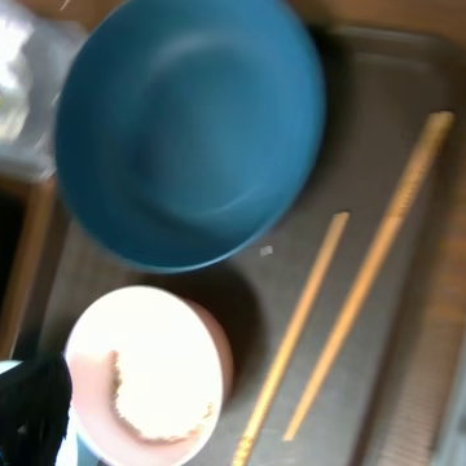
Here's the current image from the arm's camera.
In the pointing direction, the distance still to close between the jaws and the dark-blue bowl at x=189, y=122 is 260 millimeters.
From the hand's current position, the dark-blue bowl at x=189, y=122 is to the left.
